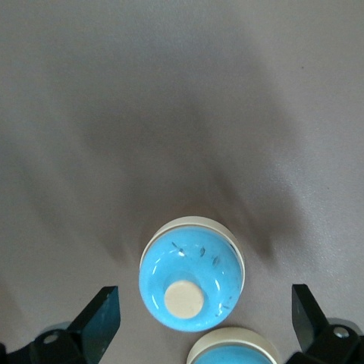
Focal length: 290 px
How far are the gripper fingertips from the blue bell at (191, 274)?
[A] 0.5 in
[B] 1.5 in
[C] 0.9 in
C
